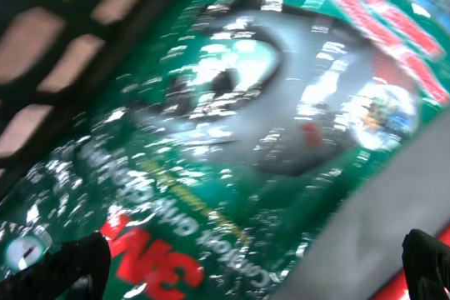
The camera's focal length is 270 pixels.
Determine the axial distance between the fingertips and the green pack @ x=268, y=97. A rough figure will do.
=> 0.05 metres in the pointing direction.
